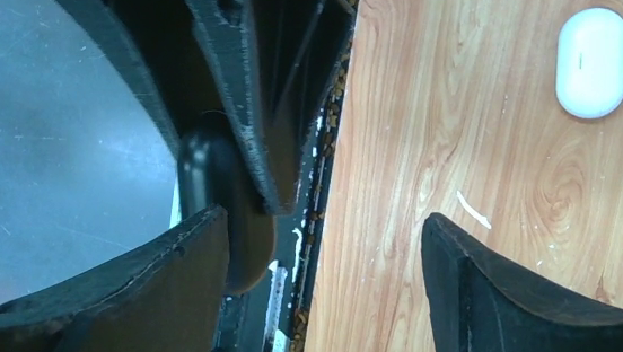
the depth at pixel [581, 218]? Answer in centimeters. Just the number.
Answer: 30.9
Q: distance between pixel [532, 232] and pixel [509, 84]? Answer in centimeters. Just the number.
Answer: 10.3
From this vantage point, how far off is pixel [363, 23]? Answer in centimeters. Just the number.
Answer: 36.0
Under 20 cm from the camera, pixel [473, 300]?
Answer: Yes.
